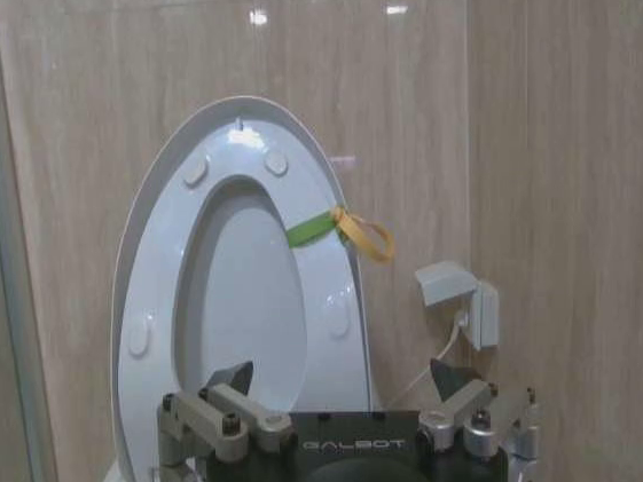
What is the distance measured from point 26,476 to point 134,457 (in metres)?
0.595

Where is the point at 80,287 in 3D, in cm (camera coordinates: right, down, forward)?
(-58.9, 8.7, 91.2)

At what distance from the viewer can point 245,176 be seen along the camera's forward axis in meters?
0.596

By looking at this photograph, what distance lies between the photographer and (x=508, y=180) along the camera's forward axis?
705 mm

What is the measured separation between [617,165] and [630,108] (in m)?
0.051

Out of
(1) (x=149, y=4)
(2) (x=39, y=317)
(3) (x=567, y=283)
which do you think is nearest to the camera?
(3) (x=567, y=283)

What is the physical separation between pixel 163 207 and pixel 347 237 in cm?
29.4

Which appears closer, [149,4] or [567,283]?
[567,283]

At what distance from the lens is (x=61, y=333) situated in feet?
3.024

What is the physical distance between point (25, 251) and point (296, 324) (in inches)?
28.93

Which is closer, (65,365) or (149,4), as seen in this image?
(149,4)

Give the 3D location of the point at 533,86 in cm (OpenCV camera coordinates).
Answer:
(35.0, -19.2, 61.4)

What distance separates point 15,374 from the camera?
34.91 inches

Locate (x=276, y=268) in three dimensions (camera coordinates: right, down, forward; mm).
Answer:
(-75, 34, 619)

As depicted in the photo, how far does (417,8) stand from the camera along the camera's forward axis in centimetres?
85.4

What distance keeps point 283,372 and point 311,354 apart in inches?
3.97

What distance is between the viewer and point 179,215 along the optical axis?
58.9 cm

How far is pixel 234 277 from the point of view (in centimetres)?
62.2

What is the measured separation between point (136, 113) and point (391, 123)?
0.592 meters

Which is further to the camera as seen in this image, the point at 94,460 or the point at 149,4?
the point at 94,460

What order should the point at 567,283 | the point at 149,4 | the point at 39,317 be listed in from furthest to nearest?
the point at 39,317 > the point at 149,4 > the point at 567,283

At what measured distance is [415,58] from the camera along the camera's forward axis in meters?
0.866

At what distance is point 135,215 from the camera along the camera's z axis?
1.943 feet
